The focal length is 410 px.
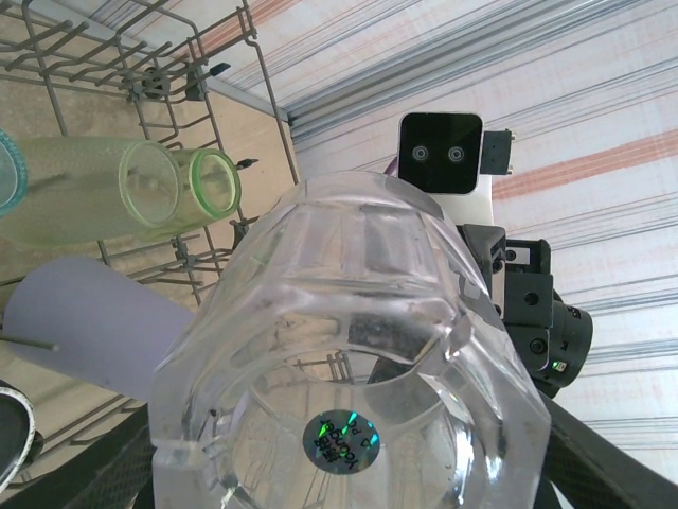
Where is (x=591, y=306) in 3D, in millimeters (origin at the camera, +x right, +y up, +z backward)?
(415, -89, -662)

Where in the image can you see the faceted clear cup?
(350, 351)

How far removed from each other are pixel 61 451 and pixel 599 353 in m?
0.728

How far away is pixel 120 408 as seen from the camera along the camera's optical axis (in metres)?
0.369

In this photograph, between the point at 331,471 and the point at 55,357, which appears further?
the point at 55,357

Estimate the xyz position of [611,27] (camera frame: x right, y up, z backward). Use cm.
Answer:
(42.6, 34.5, -62.8)

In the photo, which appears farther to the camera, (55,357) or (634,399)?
(634,399)

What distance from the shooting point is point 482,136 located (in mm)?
207

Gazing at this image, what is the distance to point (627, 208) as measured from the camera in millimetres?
635

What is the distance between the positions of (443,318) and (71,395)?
0.381m

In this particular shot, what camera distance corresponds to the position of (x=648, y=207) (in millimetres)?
624

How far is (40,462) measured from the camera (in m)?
0.312

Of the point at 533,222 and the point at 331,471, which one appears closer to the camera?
the point at 331,471

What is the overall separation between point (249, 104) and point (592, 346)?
70.3cm

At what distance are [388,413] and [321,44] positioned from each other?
2.166 ft

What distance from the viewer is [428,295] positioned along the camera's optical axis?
69 mm

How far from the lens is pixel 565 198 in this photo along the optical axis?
0.670m

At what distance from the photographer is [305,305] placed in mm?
67
